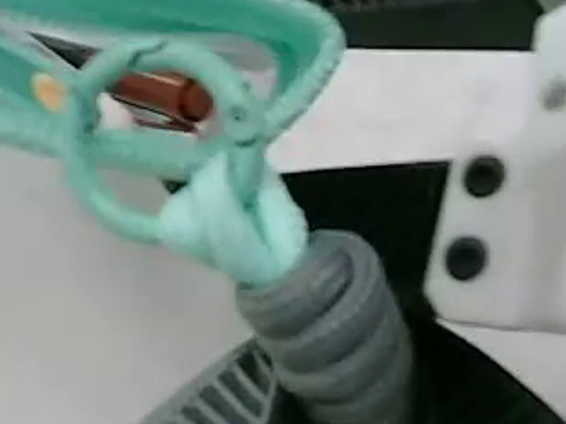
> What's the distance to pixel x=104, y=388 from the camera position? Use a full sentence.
Pixel x=104, y=388 lies at roughly 13.2 inches from the camera.
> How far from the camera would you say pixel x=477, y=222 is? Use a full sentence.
Pixel x=477, y=222 has a depth from the camera of 3.9 inches.
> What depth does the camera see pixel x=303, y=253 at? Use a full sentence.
From the viewpoint of this photo, pixel x=303, y=253 is 4.1 inches away.
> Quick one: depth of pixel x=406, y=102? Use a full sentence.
Along the camera's viewing axis, pixel x=406, y=102 is 11.7 inches out.
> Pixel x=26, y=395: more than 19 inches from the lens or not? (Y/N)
N.
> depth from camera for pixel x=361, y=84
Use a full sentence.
From the lens, pixel x=361, y=84 is about 11.9 inches away.
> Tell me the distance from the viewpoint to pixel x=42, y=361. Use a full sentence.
From the viewpoint of this photo, pixel x=42, y=361 is 13.7 inches away.
